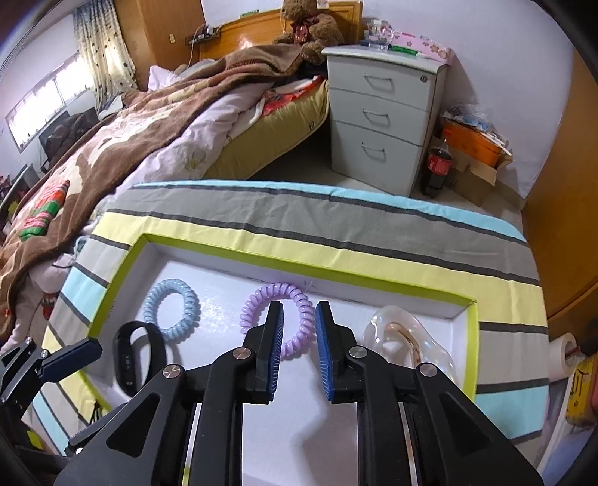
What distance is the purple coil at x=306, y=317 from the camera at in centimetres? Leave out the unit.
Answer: 15.0
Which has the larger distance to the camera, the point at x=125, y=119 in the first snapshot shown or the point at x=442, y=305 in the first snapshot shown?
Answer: point at x=125, y=119 in the first snapshot shown
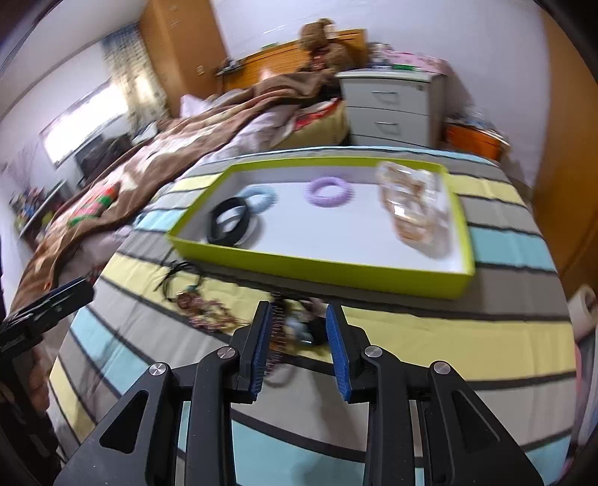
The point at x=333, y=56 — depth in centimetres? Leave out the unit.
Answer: 79.8
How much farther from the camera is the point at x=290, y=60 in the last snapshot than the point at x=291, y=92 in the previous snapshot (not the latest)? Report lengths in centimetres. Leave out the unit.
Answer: 50.7
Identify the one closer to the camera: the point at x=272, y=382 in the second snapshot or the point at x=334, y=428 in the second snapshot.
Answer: point at x=334, y=428 in the second snapshot
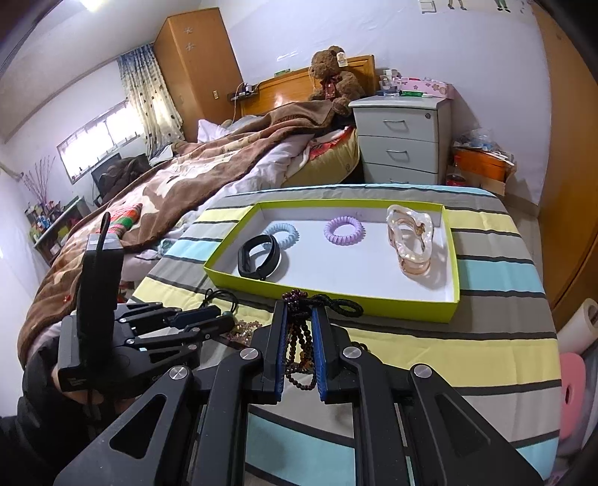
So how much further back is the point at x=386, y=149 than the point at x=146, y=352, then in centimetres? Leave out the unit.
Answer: 77.6
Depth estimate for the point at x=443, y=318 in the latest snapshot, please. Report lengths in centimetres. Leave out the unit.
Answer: 16.7
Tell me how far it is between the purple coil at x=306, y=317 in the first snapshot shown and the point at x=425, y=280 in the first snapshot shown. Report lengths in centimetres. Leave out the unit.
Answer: 9.9
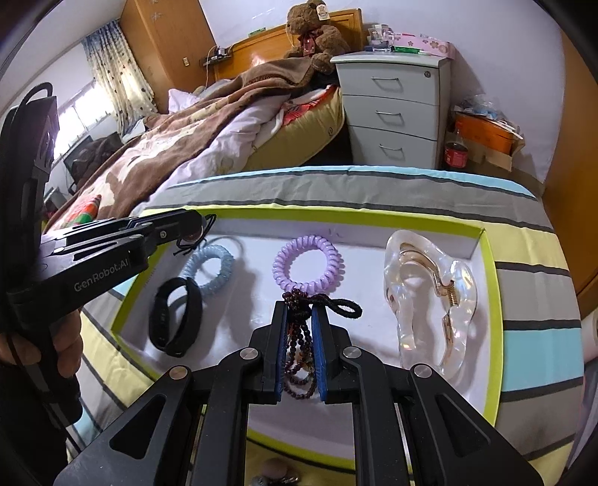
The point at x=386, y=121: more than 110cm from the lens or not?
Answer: No
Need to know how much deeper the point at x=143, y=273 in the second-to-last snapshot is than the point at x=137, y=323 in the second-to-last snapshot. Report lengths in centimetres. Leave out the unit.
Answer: 36.5
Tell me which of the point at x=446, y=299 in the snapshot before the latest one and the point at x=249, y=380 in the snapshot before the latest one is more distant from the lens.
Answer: point at x=446, y=299 in the snapshot before the latest one
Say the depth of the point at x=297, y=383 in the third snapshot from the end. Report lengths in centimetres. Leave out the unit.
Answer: 13.1
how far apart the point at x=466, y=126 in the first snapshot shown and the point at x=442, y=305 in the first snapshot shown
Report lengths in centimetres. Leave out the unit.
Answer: 100.7
